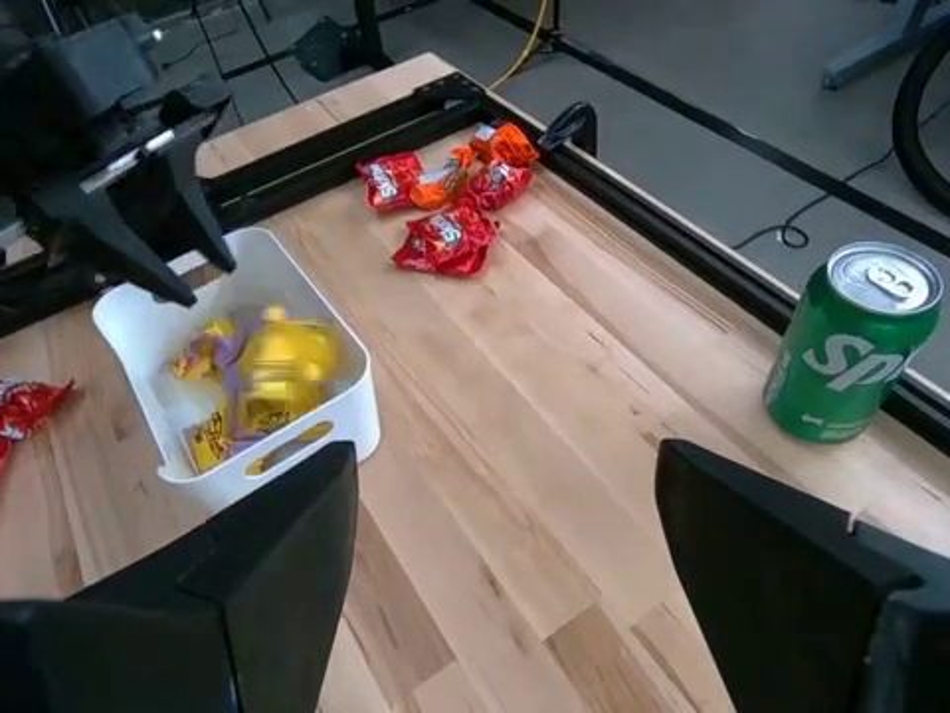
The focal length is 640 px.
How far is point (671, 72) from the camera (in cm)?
240.2
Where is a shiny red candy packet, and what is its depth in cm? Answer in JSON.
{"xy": [392, 171], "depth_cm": 63.6}
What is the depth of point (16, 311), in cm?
56.0
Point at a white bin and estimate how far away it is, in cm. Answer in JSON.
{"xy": [147, 325], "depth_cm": 48.5}
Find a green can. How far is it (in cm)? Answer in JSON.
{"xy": [867, 313], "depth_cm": 32.7}
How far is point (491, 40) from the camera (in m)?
2.675
